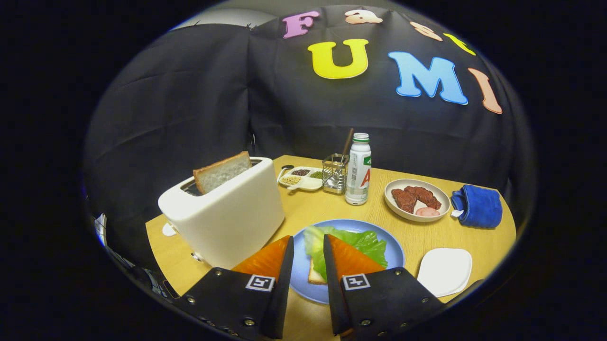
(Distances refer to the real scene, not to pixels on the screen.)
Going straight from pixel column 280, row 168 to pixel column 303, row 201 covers 31.5 cm.
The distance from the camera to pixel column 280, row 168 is 69.8 cm.
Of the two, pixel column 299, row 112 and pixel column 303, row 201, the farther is pixel column 299, row 112.
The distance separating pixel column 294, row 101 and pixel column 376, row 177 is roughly 58.1 cm.
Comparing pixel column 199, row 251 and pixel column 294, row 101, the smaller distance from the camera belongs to pixel column 199, row 251.
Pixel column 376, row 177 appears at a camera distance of 54.1 cm.
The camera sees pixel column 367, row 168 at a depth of 34.8 cm.
